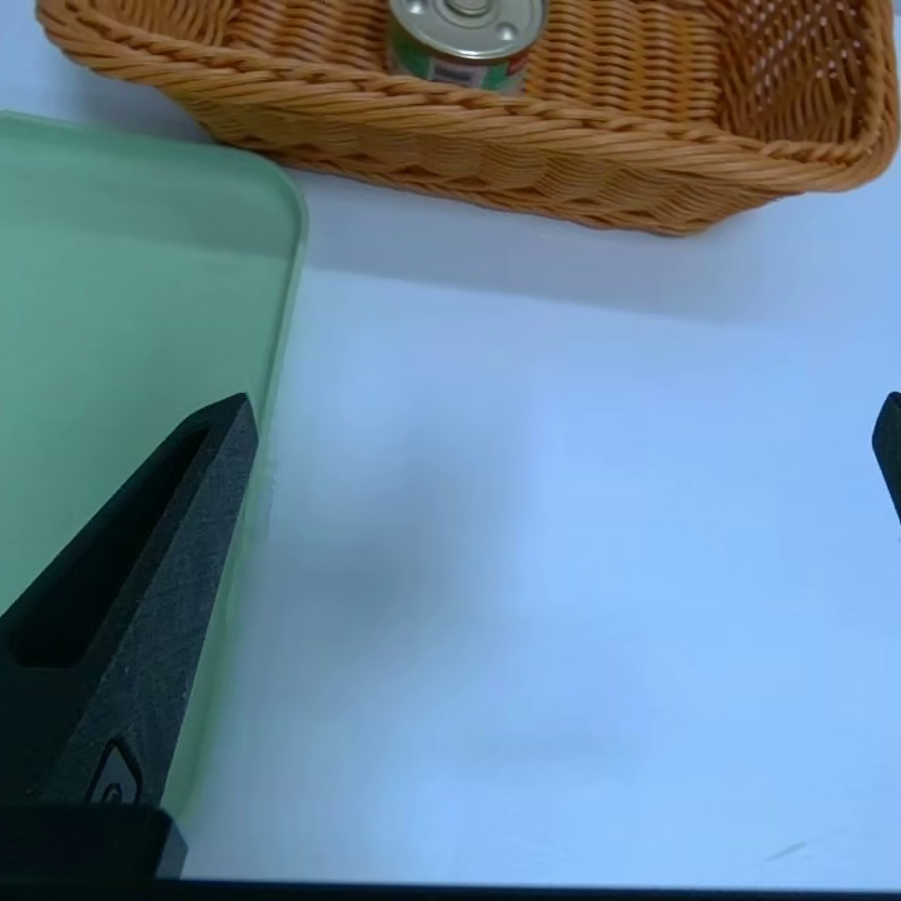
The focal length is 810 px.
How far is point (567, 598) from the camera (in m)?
0.296
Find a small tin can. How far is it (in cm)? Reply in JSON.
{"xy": [461, 41], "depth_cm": 31.2}
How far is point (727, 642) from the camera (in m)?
0.299
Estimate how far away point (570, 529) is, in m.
0.305
